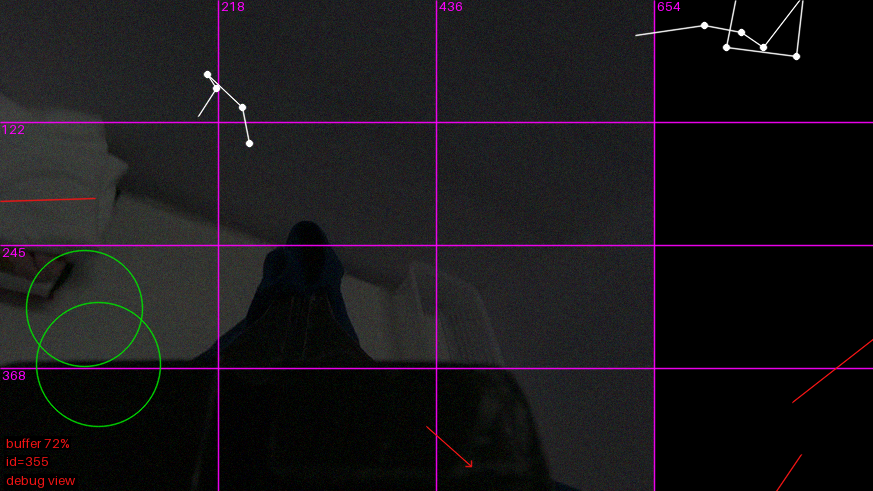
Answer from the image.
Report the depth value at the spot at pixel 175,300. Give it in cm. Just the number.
63.9

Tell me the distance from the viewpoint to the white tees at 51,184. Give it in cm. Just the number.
51.2

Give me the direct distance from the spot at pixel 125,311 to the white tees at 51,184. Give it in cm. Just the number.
19.8

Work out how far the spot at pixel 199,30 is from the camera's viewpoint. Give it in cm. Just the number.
50.0

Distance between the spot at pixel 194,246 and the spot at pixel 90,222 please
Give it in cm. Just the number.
21.4

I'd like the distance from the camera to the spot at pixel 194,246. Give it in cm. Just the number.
71.6

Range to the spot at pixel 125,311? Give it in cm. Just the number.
58.4

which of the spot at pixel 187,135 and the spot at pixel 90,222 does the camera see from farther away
spot at pixel 187,135

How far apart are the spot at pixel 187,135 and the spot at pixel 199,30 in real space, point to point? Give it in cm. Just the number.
16.7

